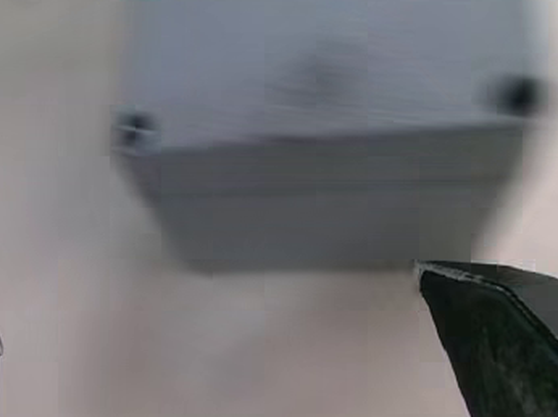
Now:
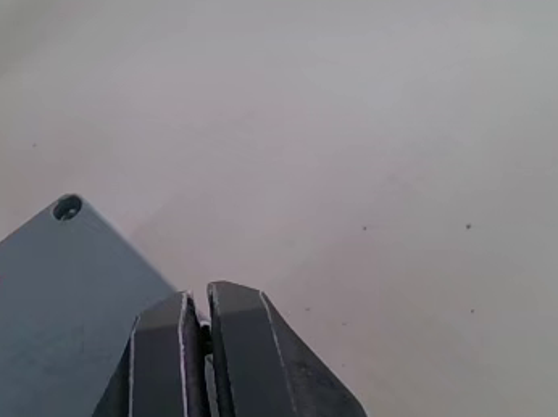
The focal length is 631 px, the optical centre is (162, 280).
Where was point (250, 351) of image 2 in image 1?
on the gripper
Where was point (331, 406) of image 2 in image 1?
on the gripper
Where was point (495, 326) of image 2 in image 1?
out of view
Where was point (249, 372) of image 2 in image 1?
on the gripper
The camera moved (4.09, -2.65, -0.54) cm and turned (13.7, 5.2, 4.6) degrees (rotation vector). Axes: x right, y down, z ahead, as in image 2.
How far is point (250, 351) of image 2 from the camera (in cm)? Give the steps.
Same point in image 1: it moves with the camera, so can't triangulate
Estimated depth ≈ 7.5 cm
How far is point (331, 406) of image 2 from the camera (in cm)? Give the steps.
Same point in image 1: it moves with the camera, so can't triangulate
Estimated depth ≈ 6.9 cm
